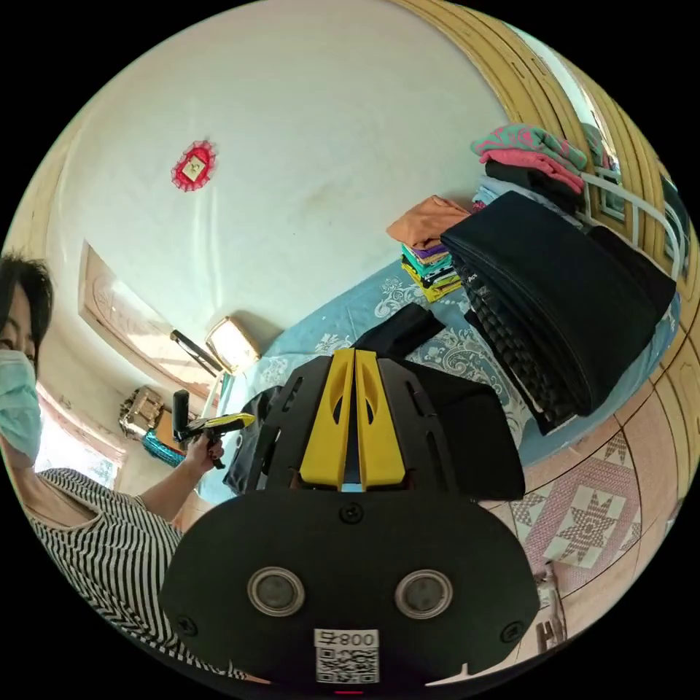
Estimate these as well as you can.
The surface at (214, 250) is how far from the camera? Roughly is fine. roughly 93 centimetres
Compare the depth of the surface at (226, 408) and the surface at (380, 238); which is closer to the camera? the surface at (380, 238)
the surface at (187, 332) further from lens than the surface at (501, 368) yes
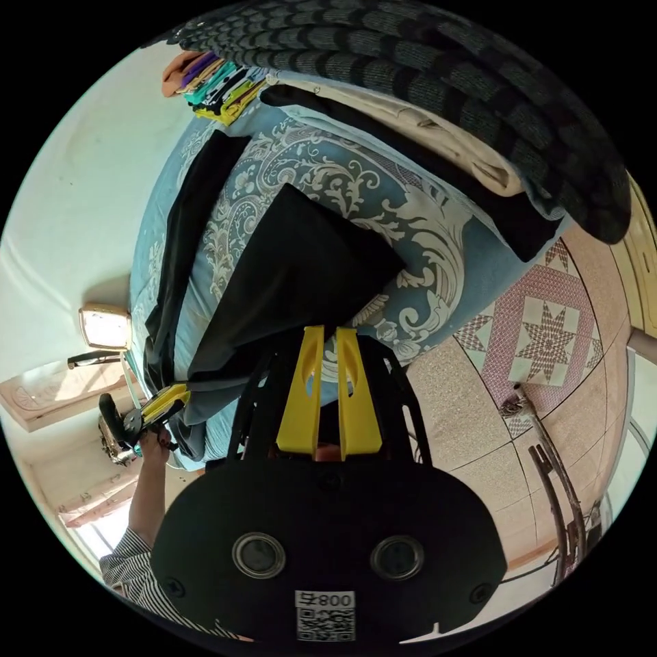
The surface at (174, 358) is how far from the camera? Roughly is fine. roughly 49 centimetres
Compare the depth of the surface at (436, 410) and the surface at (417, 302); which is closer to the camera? the surface at (417, 302)
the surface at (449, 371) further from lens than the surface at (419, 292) yes
